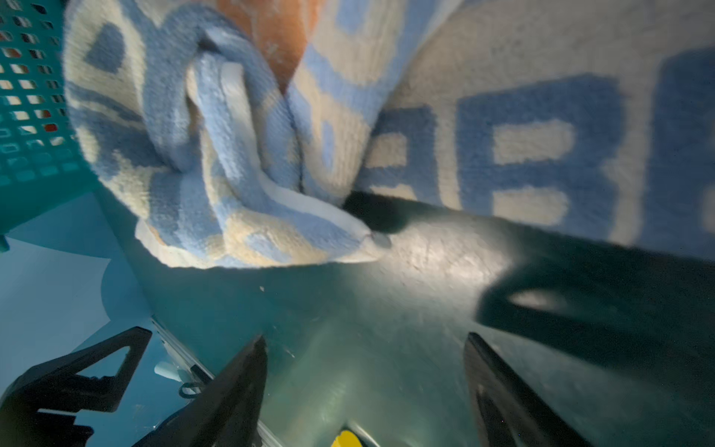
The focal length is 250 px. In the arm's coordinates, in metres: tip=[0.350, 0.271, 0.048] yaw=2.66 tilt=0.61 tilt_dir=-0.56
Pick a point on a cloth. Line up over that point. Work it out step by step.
Cloth: pixel (532, 112)
Going straight down, the gripper lands at: (396, 294)
Offset right in the picture ≈ 0.037 m
Offset up in the picture ≈ 0.079 m
Picture right, in the arm's axes = (cos(yaw), sin(yaw)) = (cos(2.66), sin(2.66)) = (-0.886, 0.463)
Picture up, in the arm's axes = (-sin(yaw), cos(yaw)) = (-0.463, -0.886)
Move = offset right × picture right + offset up × picture up = 0.037 × (-0.886, 0.463) + 0.079 × (-0.463, -0.886) = (-0.069, -0.053) m
New position = tip + move = (0.350, 0.271) + (-0.069, -0.053) = (0.281, 0.218) m
Length of the move = √((-0.069)² + (-0.053)²) = 0.087 m
Already lined up (within 0.02 m)? 0.087 ≥ 0.02, so no
